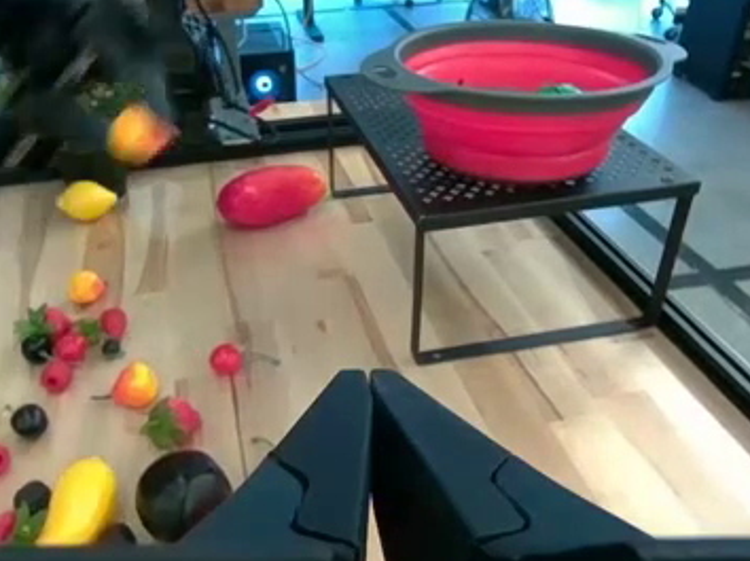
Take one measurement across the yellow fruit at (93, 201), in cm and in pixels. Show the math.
True size ≈ 6.5 cm
Opposite edges: (56, 201), (117, 201)
Size in the image = 117 − 56 = 61 px
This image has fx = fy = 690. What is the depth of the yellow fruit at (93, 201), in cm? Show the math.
Distance from the camera = focal length × true size / size in the image = 690 × 6.5 / 61 = 73.5 cm
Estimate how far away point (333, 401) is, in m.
0.092
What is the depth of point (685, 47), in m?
3.287
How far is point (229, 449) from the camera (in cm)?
48.2
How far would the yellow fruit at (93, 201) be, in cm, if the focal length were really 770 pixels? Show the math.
Distance from the camera = focal length × true size / size in the image = 770 × 6.5 / 61 = 82.0 cm
